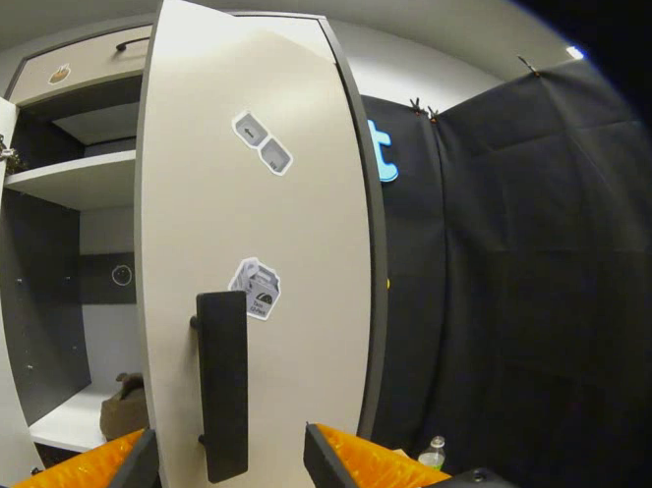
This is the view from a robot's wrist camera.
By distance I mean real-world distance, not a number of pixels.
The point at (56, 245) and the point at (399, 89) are 151.5 centimetres apart.
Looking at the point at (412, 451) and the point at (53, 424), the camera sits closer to the point at (53, 424).
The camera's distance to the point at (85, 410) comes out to 34.5 centimetres.
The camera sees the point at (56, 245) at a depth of 42.2 centimetres.
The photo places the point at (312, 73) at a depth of 36.2 centimetres.
